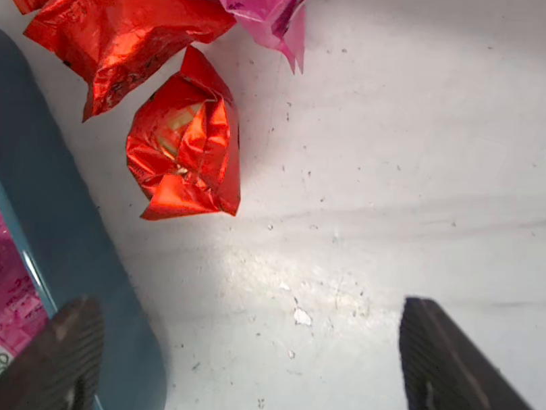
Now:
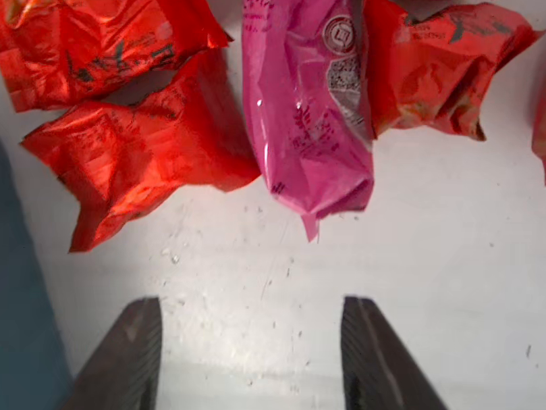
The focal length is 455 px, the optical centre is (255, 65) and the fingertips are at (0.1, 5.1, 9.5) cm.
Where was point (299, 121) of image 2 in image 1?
out of view
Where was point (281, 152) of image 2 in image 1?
out of view
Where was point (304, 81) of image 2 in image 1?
out of view
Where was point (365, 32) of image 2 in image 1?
out of view
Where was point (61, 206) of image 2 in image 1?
[74, 93]
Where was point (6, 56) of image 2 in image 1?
out of view
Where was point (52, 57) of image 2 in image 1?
out of view
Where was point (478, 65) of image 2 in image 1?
out of view
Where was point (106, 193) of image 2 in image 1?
[98, 57]
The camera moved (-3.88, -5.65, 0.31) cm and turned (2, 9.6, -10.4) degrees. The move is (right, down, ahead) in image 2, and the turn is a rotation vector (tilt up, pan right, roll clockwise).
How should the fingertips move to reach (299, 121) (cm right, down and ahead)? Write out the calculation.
Match in image 1: out of view, so can't triangulate
Depth ≈ 15.6 cm
Right of the camera = (x - centre x) × depth / focal length = (299 - 255) × 15.6 / 455 = 1.5 cm
Down from the camera = (y - centre y) × depth / focal length = (121 - 65) × 15.6 / 455 = 1.9 cm
From the fingertips = (right, down, depth) - fingertips = (1.5, 1.9, 15.6) - (0.1, 5.1, 9.5) = (1.4, -3.2, 6.1) cm
Between the fingers? no
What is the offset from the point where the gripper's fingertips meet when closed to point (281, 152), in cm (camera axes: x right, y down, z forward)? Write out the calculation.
Match in image 1: out of view, so can't triangulate
Depth ≈ 15.3 cm
Right of the camera = (x - centre x) × depth / focal length = (281 - 255) × 15.3 / 455 = 0.9 cm
Down from the camera = (y - centre y) × depth / focal length = (152 - 65) × 15.3 / 455 = 2.9 cm
From the fingertips = (right, down, depth) - fingertips = (0.9, 2.9, 15.3) - (0.1, 5.1, 9.5) = (0.8, -2.2, 5.8) cm
Between the fingers? no
